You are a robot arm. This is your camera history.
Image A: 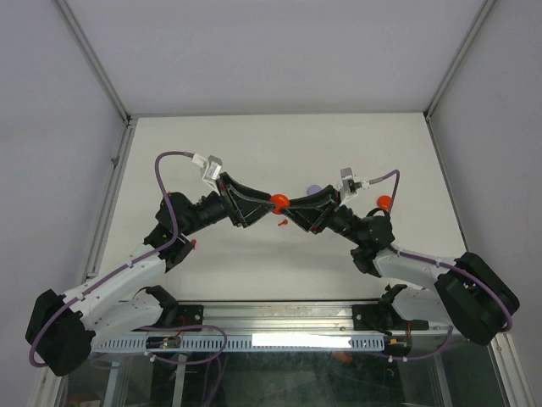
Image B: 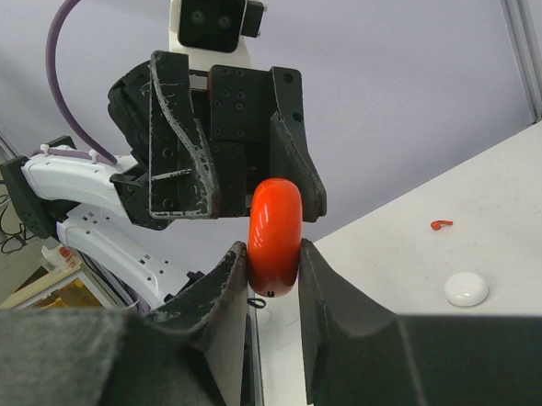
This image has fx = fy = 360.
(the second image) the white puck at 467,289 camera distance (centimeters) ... 41.9
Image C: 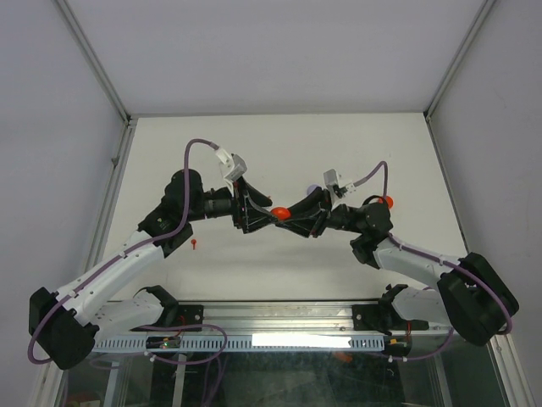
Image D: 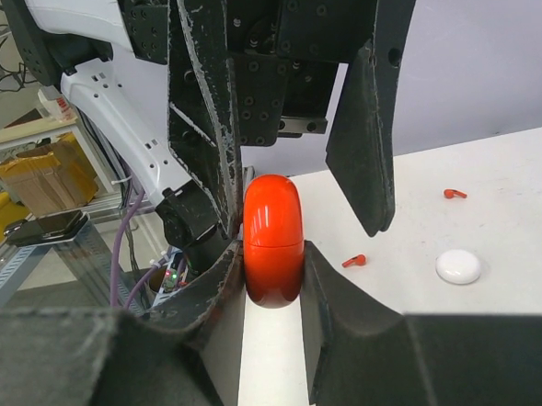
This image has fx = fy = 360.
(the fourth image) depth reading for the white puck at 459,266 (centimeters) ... 42.2
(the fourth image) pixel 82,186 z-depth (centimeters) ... 85.6
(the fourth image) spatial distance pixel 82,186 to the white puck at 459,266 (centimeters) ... 81.0
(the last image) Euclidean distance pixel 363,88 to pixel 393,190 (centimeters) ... 4.9
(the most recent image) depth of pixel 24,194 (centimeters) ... 84.3
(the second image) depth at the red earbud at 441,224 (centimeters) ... 57.4
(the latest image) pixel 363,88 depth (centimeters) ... 16.1
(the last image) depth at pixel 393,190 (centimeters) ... 15.1
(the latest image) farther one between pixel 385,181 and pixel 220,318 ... pixel 385,181
